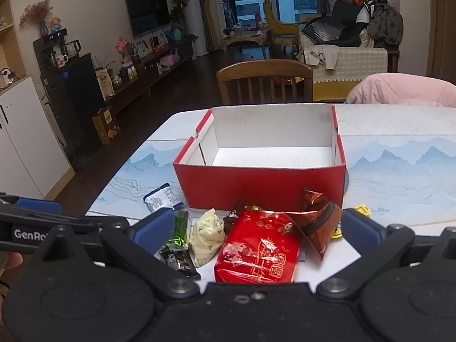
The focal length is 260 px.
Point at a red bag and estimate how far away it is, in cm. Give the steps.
Location: (259, 251)
Endpoints: (223, 244), (298, 253)
Span in pixels = sqrt((298 - 223)**2 + (253 - 244)**2) = 76 px
Actual span ~ 10.4 cm
Depth = focal length * actual span / span in pixels = 260 * 10.4 / 76 = 35.6 cm
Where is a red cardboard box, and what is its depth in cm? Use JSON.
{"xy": [257, 155], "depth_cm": 60.0}
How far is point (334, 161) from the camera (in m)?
0.508
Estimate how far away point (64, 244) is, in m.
0.070
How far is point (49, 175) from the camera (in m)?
1.631
